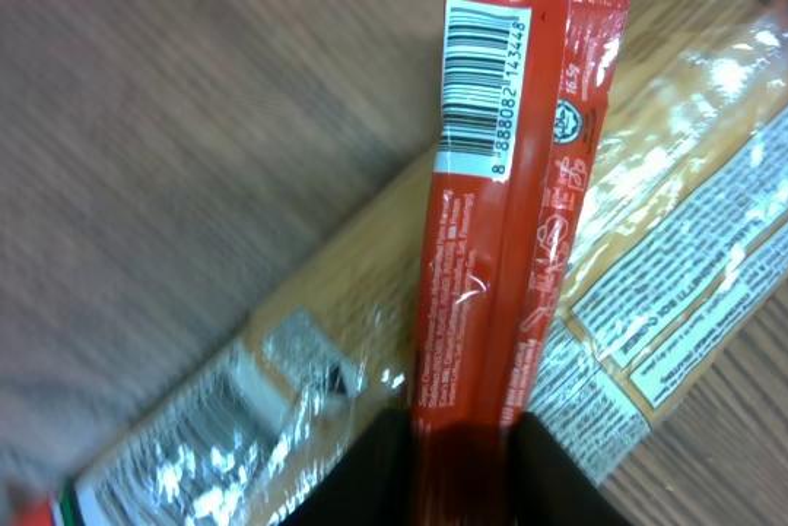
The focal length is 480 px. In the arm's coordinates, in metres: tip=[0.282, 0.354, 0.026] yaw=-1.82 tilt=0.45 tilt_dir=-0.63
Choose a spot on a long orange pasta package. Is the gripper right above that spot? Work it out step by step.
Long orange pasta package: at (530, 48)
Spot straight below the gripper: (461, 435)
Offset right in the image ≈ 0.007 m
Offset up in the image ≈ 0.070 m
Image right, in the arm's axes = (cos(yaw), sin(yaw)) = (cos(-1.82), sin(-1.82)) = (-0.247, -0.969)
Image up, in the arm's axes = (-sin(yaw), cos(yaw)) = (0.969, -0.247)
Move = offset right × image right + offset up × image up = 0.007 × (-0.247, -0.969) + 0.070 × (0.969, -0.247) = (0.066, -0.024) m
Goal = tip + move = (0.282, 0.354) + (0.066, -0.024) = (0.348, 0.330) m
Distance to move = √(0.066² + (-0.024)²) = 0.070 m
Lined up (within 0.02 m)? 0.070 ≥ 0.02, so no
